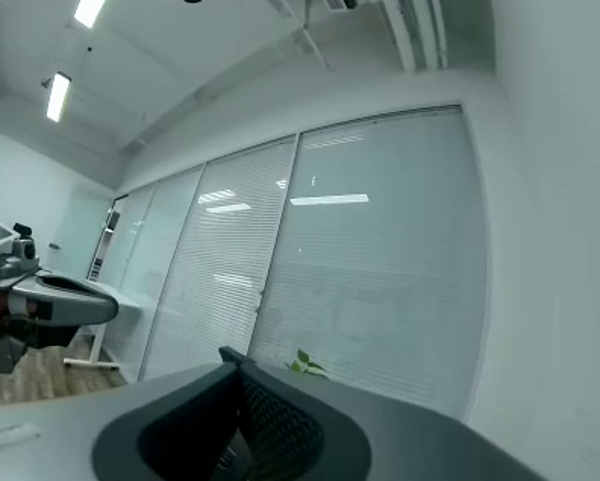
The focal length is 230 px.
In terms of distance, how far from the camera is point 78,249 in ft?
10.91

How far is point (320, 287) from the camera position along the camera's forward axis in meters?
1.31

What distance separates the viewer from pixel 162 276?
6.781 ft

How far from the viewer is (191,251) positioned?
1979 millimetres

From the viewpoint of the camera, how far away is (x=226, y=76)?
8.412 feet

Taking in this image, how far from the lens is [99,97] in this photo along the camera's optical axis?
255.6 centimetres

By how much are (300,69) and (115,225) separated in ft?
13.04

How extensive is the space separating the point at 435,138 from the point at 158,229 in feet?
9.30

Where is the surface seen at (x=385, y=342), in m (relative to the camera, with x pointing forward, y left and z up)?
(1.066, -0.431, -0.482)

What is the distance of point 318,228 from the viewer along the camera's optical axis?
4.757 ft

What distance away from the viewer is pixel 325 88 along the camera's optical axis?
186.3cm

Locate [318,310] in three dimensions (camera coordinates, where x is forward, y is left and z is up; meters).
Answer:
(1.268, -0.113, -0.387)

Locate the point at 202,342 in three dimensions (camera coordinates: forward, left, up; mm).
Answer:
(1540, 725, -785)

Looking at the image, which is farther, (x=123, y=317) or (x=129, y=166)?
(x=129, y=166)

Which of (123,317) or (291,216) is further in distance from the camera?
(123,317)

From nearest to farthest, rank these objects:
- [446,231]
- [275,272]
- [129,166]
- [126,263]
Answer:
1. [446,231]
2. [275,272]
3. [126,263]
4. [129,166]

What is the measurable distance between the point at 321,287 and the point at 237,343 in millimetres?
695

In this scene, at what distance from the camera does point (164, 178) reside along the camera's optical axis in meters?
2.84

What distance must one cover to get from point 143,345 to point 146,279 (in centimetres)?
76.3

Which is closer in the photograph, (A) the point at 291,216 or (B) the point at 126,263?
(A) the point at 291,216

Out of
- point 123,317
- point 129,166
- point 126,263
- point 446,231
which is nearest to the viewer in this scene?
point 446,231

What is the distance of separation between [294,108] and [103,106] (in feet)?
11.68

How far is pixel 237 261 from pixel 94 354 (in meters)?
2.11
